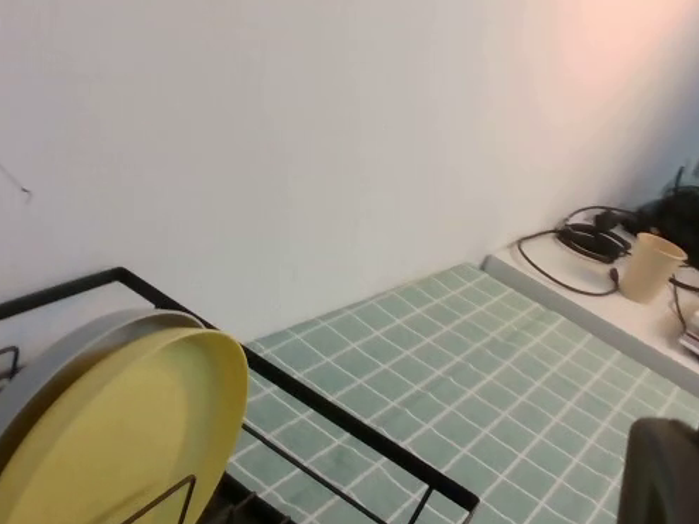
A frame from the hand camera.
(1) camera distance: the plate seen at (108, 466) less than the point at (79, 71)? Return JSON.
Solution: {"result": true}
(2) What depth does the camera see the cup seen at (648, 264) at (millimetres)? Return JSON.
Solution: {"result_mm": 1145}
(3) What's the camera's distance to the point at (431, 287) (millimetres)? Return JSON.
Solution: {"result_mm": 1044}
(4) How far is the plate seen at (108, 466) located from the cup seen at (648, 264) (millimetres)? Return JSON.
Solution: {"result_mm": 889}
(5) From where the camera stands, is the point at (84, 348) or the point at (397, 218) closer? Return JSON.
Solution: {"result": "point at (84, 348)"}
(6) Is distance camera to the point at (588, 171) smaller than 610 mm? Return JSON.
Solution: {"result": false}
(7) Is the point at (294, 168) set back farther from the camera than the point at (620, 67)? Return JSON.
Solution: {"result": false}
